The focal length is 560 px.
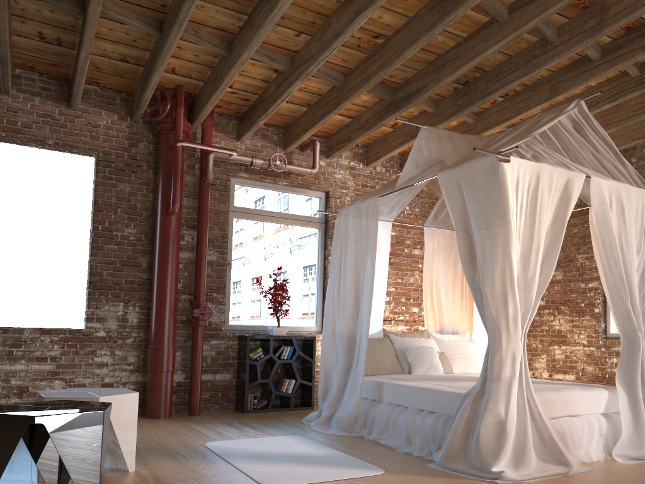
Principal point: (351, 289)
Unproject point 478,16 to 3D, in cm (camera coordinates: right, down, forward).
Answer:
(105, -226, 459)

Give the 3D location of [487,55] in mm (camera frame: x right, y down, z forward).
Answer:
(1150, -1979, 4695)

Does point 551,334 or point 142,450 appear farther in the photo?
point 551,334

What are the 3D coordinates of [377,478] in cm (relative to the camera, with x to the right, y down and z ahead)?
(17, 116, 341)

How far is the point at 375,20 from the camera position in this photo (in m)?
4.64

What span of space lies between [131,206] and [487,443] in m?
4.35

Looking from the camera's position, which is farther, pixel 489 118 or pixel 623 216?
pixel 489 118

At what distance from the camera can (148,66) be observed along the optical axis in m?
5.12

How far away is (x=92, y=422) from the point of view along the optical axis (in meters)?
2.67

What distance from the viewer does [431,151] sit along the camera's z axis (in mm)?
4954

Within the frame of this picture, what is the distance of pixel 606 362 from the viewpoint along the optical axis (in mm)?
6803

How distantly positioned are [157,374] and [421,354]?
2651mm

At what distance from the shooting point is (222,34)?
4.82 meters

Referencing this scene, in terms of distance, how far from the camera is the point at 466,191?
3949mm

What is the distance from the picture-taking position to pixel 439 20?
4.25 meters

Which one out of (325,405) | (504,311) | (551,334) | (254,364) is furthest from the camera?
(551,334)

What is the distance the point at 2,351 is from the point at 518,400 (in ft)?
15.2

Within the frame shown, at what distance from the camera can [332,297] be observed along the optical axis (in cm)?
541

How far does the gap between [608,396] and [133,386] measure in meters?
4.49

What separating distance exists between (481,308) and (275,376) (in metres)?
3.35

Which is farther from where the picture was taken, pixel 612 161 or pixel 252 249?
pixel 252 249

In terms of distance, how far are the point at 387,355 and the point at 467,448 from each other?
1891mm

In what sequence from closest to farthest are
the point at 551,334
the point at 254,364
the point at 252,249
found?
1. the point at 254,364
2. the point at 252,249
3. the point at 551,334
